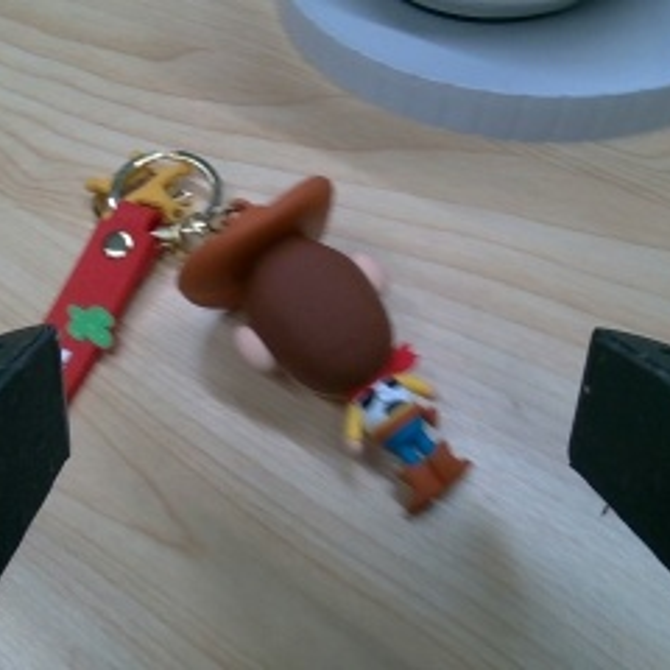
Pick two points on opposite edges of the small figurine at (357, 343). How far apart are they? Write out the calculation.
Actual size ≈ 6.1 cm
Endpoints: (232, 212), (436, 426)
Apparent size = √((436 - 232)² + (426 - 212)²) = 296 px
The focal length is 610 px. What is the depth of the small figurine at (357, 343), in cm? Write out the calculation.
Distance from the camera = focal length × actual size / apparent size = 610 × 6.1 / 296 = 12.6 cm
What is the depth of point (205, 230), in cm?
15.9
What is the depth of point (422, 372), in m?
0.14
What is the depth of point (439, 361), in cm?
13.8
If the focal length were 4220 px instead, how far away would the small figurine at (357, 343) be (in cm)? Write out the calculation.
Distance from the camera = focal length × actual size / apparent size = 4220 × 6.1 / 296 = 87.0 cm
